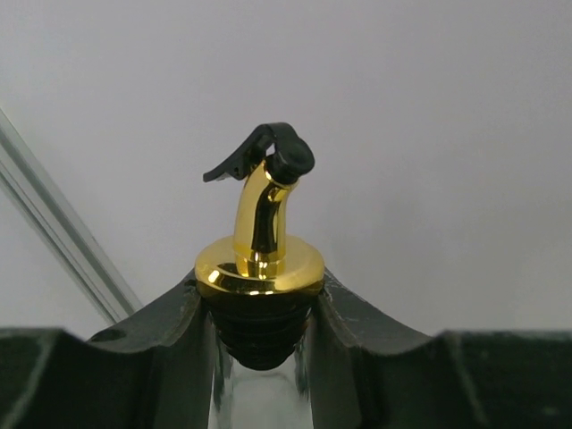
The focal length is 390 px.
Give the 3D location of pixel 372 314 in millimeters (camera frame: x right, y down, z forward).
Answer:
(20, 23, 89)

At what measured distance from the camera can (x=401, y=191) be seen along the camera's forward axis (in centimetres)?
24.2

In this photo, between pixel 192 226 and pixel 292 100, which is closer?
pixel 292 100

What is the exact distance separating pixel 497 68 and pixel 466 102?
0.02m

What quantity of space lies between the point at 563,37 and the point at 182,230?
279 mm

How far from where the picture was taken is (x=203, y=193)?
0.30 m

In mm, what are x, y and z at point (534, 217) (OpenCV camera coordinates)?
(140, 2, 222)

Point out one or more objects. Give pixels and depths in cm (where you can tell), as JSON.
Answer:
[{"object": "glass bottle", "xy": [261, 402]}, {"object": "gold pourer", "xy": [261, 264], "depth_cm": 10.8}]

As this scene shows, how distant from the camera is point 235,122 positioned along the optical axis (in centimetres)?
25.6

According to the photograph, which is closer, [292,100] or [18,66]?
[292,100]

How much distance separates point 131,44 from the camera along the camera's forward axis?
9.82 inches

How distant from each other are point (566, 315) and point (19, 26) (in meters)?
0.42

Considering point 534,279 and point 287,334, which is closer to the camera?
point 287,334

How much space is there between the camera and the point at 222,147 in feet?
0.88

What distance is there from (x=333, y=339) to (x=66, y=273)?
38.6 centimetres

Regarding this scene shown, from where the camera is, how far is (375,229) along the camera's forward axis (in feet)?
0.86

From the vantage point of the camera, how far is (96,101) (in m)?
0.28

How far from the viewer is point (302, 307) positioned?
0.11 m
